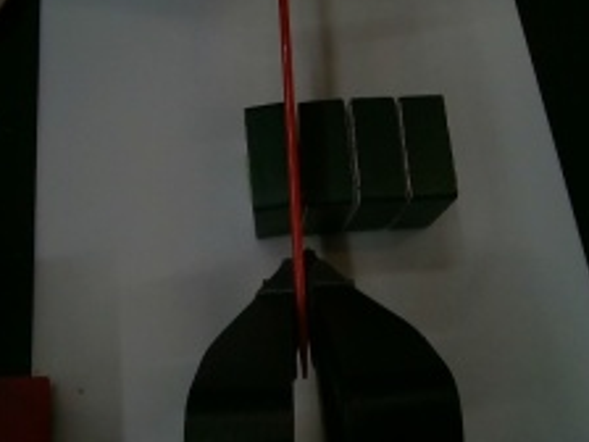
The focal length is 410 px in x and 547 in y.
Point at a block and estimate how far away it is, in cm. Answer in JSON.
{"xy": [374, 124], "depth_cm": 15.4}
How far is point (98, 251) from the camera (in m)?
0.182
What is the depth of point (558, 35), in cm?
20.6
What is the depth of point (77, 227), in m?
0.184
